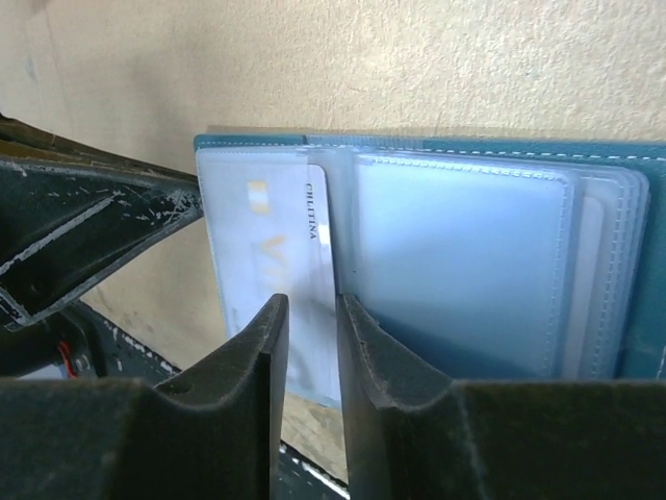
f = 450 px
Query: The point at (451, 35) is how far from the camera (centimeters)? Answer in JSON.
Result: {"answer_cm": 10.5}
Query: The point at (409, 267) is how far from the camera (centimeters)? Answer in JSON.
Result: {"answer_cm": 12.4}
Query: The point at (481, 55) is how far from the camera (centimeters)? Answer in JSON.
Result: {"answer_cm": 10.2}
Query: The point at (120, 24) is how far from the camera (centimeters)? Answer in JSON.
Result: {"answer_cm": 19.8}
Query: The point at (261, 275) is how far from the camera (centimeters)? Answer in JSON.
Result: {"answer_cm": 16.4}
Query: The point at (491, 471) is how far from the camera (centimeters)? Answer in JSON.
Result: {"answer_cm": 3.1}
